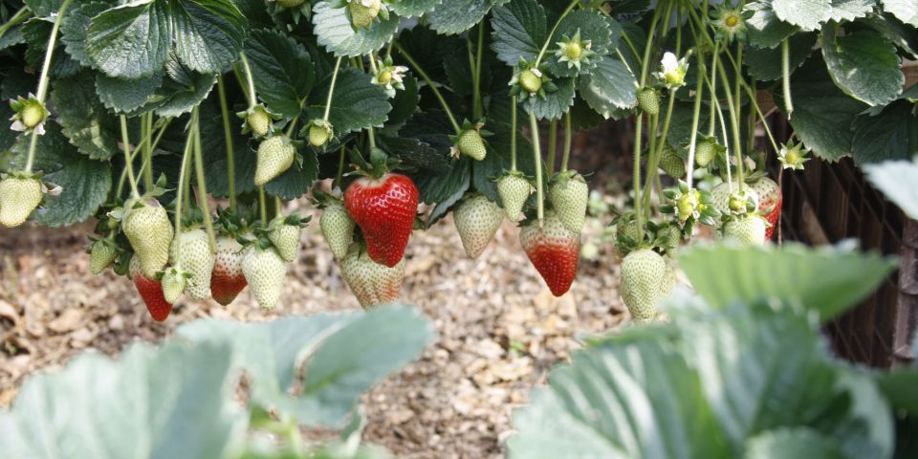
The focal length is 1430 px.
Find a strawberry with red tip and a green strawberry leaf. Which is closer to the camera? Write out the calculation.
Strawberry with red tip: at (383, 210), depth ≈ 65.8 cm
Green strawberry leaf: at (319, 357), depth ≈ 38.9 cm
Compare the depths: 38.9 < 65.8
Answer: green strawberry leaf
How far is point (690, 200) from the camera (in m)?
0.64
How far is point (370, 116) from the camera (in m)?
0.64
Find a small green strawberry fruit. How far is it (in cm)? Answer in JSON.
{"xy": [149, 235], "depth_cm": 64.6}
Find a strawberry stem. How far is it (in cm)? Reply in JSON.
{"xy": [202, 182], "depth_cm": 65.8}
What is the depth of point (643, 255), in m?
0.66
